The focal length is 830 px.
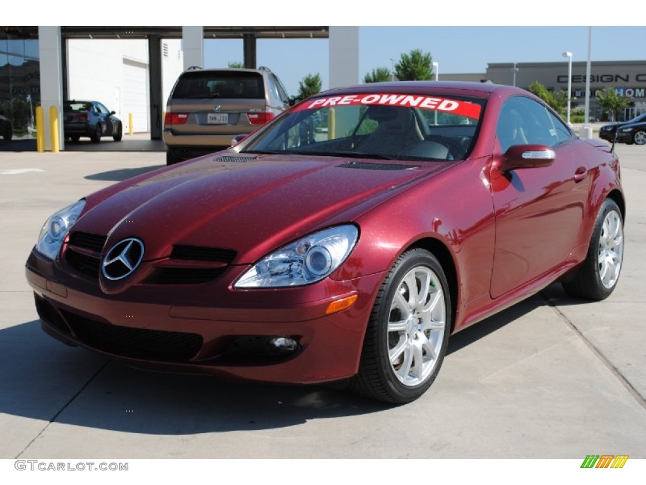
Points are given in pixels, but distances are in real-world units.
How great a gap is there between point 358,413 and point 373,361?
300 mm

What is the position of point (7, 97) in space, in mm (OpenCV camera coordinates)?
(-10053, -4619, 26516)

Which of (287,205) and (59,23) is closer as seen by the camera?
(287,205)

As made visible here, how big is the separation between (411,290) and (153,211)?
1183 mm

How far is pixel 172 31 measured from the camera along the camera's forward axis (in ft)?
100

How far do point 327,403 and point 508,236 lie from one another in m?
1.30

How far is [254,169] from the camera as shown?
4.13 meters

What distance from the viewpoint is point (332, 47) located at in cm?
2114

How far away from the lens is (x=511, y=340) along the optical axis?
184 inches

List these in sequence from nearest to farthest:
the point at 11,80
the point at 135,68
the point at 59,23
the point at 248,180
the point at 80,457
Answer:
1. the point at 80,457
2. the point at 248,180
3. the point at 59,23
4. the point at 11,80
5. the point at 135,68

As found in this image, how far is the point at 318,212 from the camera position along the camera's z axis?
135 inches

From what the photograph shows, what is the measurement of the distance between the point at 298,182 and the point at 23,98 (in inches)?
995

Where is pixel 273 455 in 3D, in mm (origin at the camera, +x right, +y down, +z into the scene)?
(-184, 791, 3096)

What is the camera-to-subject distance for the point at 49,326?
150 inches

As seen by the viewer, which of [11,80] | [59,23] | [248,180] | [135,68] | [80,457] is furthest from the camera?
[135,68]

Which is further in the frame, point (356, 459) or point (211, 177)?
point (211, 177)

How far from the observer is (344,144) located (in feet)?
15.0

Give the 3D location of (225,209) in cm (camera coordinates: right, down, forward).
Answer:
(-42, -14, 355)

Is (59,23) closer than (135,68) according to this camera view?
Yes

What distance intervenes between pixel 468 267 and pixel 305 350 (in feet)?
3.43

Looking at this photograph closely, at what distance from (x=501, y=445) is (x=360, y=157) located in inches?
68.8

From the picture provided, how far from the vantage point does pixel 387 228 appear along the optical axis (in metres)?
3.40

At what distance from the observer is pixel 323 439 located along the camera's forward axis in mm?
3244
